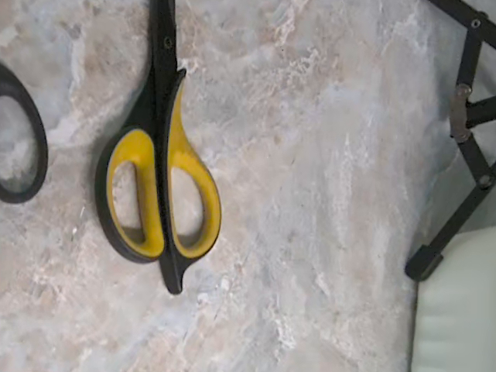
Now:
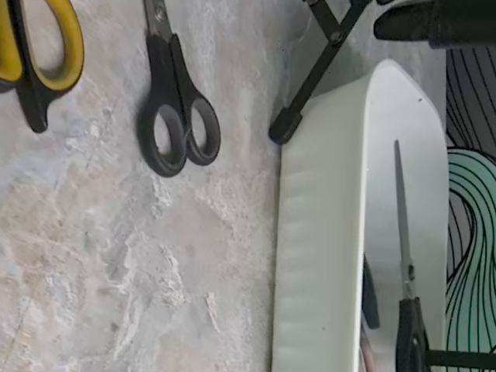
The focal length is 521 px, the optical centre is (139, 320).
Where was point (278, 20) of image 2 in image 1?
[423, 156]
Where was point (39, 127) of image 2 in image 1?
[175, 289]
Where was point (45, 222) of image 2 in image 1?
[172, 370]
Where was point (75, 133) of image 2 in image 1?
[206, 288]
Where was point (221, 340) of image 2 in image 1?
out of view
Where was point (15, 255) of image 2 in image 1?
out of view
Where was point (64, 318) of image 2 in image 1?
out of view
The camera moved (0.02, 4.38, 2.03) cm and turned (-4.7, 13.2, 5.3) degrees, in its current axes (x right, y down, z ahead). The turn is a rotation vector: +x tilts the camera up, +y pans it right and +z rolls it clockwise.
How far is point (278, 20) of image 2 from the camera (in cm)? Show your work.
Same point in image 1: (423, 156)
Lens distortion: small, but non-square pixels can throw off triangulation
Depth by eye ≈ 35.9 cm
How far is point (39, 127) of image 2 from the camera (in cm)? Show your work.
Same point in image 1: (175, 289)
Lens distortion: small, but non-square pixels can throw off triangulation
Depth by eye ≈ 22.0 cm
